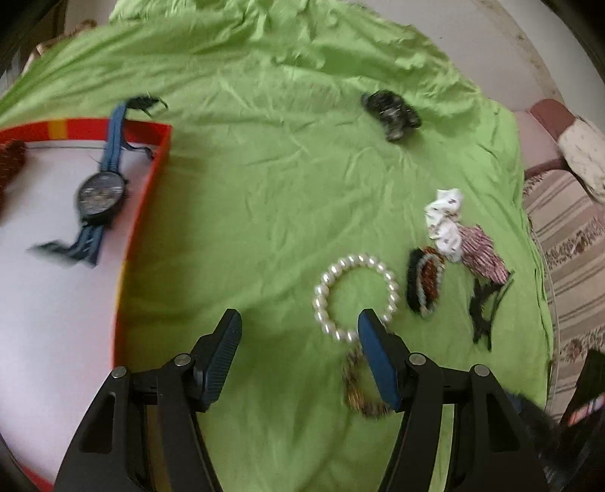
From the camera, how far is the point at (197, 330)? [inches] 4.5
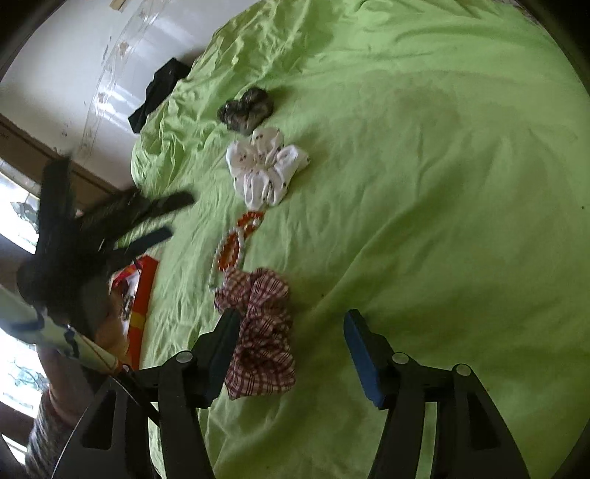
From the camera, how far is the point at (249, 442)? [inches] 4.5
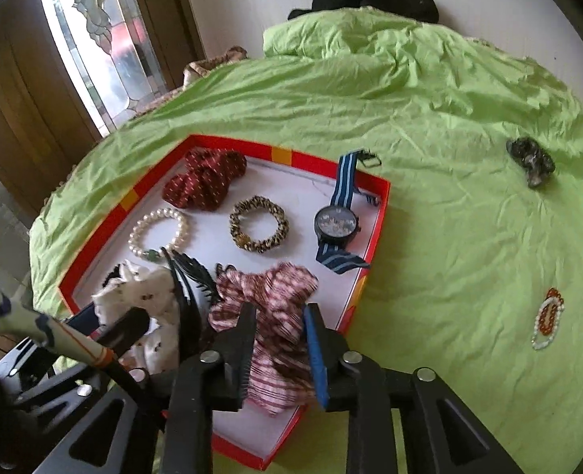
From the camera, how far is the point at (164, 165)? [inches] 10.8
